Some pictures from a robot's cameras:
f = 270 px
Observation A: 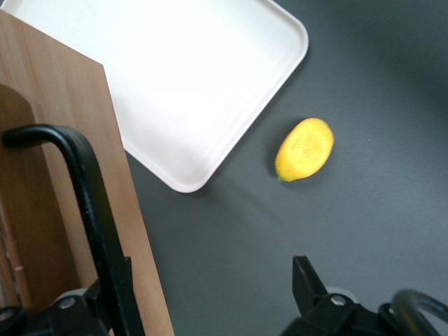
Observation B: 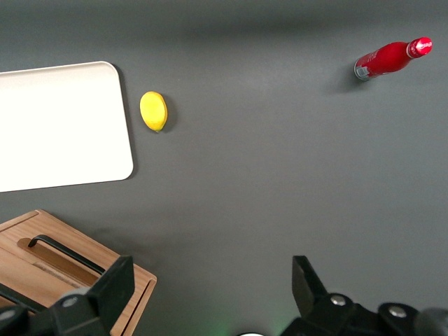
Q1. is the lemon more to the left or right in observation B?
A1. Left

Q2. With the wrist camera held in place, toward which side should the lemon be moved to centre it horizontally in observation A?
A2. Left

